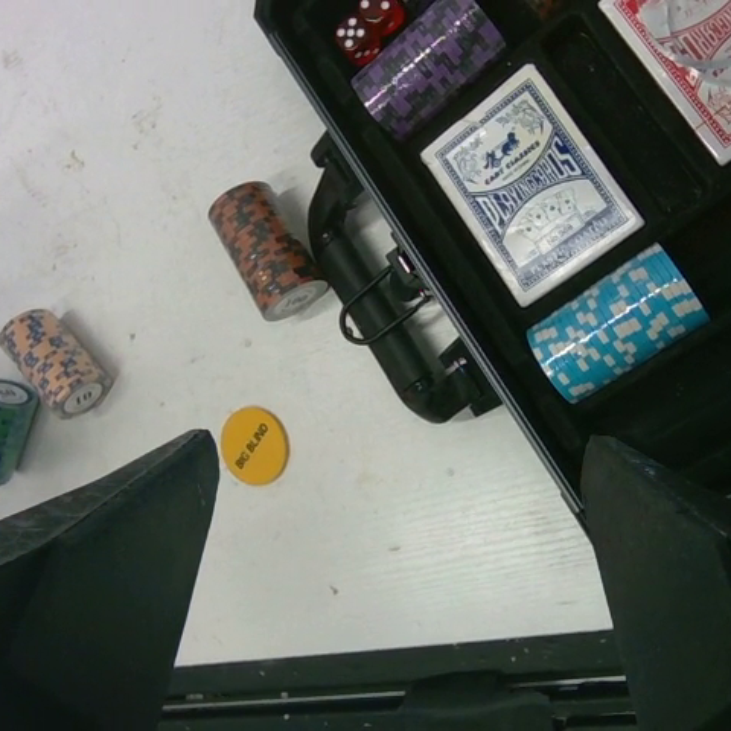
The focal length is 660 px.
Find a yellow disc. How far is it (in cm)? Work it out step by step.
Location: (256, 445)
Opposite edges: (255, 407), (255, 485)
Span in the image = 485 - 407 = 78 px
Actual span ~ 4.8 cm
Depth = focal length * actual span / span in the image = 660 * 4.8 / 78 = 40.6 cm
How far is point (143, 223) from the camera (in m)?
0.428
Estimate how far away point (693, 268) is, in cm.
28.5
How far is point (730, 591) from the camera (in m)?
0.081
